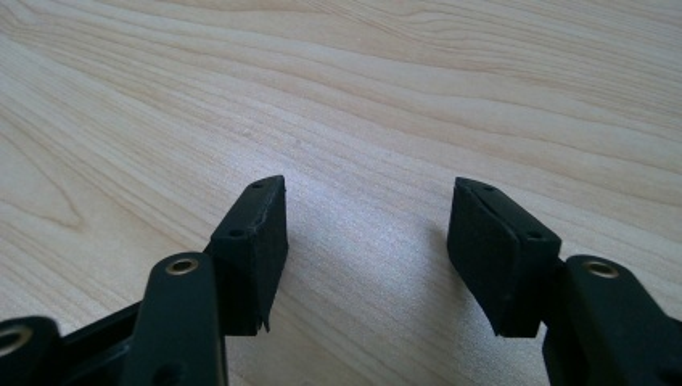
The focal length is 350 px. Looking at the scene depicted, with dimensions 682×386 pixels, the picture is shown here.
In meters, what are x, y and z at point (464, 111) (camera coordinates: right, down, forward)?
(0.048, -0.031, 0.135)

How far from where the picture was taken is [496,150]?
126 millimetres

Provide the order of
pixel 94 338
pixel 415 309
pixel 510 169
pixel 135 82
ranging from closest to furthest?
pixel 94 338 < pixel 415 309 < pixel 510 169 < pixel 135 82

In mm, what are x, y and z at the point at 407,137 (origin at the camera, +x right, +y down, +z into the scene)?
(25, -20, 129)

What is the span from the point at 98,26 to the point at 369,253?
16.2 centimetres

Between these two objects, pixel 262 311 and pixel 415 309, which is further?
pixel 415 309

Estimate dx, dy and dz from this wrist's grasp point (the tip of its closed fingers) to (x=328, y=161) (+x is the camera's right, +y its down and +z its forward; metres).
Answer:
(-0.013, -0.017, 0.011)

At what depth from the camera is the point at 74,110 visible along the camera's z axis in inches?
5.30

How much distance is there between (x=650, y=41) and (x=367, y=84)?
13.2 centimetres

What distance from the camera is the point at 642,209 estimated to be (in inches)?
4.50

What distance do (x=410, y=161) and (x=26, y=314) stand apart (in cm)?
12.4

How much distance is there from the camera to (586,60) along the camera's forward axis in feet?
0.495

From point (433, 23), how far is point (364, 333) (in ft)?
0.461

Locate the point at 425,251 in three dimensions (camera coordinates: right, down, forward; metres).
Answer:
(0.026, 0.018, 0.107)

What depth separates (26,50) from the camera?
0.495ft

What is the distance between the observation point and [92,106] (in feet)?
0.444

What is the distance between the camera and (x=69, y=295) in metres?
0.099

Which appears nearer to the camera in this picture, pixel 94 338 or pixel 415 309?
pixel 94 338

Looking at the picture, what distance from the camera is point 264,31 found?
0.159 m

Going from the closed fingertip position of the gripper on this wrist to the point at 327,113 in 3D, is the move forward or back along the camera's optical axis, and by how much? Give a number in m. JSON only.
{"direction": "forward", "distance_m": 0.022}

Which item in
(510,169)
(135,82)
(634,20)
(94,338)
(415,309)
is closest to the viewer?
(94,338)

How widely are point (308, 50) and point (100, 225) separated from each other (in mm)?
104

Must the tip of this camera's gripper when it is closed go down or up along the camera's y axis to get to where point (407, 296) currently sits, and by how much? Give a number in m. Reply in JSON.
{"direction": "down", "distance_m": 0.023}

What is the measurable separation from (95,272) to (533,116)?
0.159 metres

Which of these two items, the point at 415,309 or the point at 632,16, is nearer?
the point at 415,309

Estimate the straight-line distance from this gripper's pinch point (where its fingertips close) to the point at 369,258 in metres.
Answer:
0.015

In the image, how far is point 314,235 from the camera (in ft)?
0.358
